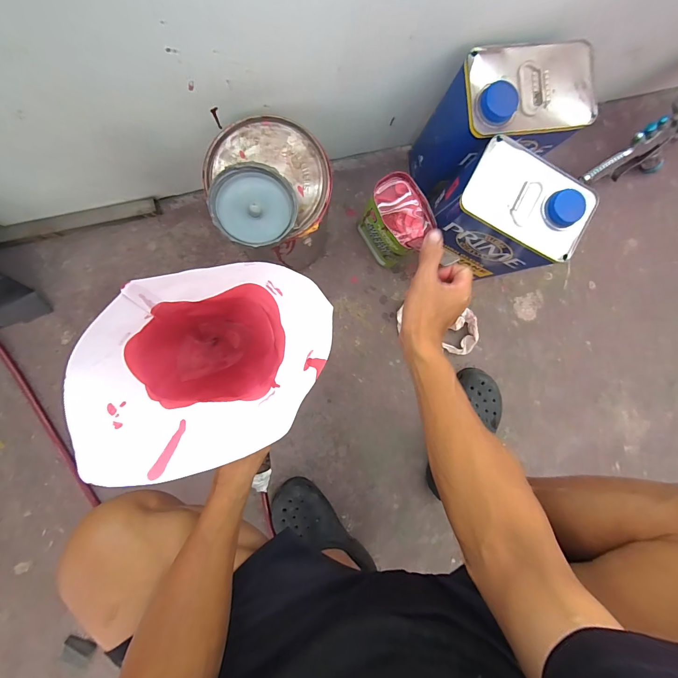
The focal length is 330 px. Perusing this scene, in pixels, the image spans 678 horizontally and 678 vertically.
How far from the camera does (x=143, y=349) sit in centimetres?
19.5

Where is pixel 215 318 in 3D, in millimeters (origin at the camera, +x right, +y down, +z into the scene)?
(-83, -14, 221)

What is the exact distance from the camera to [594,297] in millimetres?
691

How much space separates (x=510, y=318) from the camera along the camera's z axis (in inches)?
26.95

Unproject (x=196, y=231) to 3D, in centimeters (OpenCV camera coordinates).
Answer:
(-26.7, -20.2, 61.4)

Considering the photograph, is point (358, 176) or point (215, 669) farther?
point (358, 176)

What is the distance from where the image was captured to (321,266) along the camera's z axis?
0.650 metres

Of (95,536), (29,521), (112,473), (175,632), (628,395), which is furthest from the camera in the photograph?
(628,395)

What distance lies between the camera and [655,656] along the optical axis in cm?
18.9

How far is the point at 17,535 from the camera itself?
2.020ft

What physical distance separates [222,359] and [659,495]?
438mm

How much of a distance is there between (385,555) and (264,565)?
1.264 feet

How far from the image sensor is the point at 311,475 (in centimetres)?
67.8

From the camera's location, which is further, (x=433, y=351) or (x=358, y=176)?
(x=358, y=176)

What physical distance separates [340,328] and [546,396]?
1.542 feet

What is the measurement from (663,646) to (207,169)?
1.952ft

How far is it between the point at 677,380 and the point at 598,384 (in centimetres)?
19.2

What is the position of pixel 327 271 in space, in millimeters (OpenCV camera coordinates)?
(-23, -136, 654)

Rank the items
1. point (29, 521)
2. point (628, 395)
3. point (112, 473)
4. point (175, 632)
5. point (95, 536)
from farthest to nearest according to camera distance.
point (628, 395), point (29, 521), point (95, 536), point (175, 632), point (112, 473)

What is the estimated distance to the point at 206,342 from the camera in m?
0.244

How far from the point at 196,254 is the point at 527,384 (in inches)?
28.49

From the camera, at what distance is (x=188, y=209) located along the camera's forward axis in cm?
61.2
